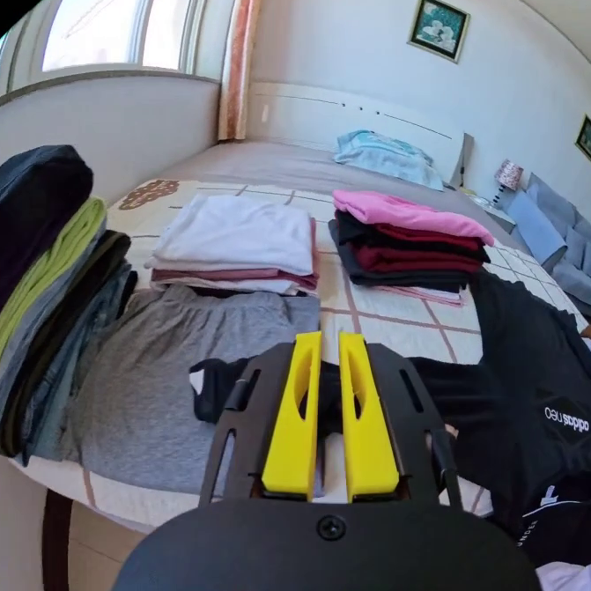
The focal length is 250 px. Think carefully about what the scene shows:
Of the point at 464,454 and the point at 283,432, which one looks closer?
the point at 283,432

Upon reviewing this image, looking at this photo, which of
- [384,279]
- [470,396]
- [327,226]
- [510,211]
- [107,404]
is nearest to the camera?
[107,404]

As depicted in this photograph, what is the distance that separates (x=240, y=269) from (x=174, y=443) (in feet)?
0.999

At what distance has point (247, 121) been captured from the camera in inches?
77.94

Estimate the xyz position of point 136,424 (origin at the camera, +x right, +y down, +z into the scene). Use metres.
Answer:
(-0.211, 0.153, 0.253)

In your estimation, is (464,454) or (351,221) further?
(351,221)

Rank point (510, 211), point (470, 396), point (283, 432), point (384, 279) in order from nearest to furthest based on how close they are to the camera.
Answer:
point (283, 432) → point (470, 396) → point (384, 279) → point (510, 211)

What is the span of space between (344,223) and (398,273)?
0.165 metres

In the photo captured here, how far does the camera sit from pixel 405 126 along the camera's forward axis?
1853mm

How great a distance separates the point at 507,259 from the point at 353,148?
54.30 inches

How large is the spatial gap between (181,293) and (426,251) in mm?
499

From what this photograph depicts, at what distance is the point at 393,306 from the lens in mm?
524

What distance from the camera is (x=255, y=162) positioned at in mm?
1404

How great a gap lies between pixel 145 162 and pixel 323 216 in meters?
1.006

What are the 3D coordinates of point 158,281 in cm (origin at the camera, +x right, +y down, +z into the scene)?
(-27.7, -3.6, 46.4)

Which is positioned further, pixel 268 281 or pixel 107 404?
pixel 268 281

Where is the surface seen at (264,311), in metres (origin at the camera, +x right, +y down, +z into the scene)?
(-0.052, 0.026, 0.419)

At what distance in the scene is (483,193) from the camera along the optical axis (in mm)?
2055

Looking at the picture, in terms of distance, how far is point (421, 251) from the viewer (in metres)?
0.484

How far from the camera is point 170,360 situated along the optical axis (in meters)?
0.339

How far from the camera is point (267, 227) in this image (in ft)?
1.659

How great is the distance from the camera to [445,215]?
18.08 inches

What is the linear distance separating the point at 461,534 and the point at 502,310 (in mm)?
778
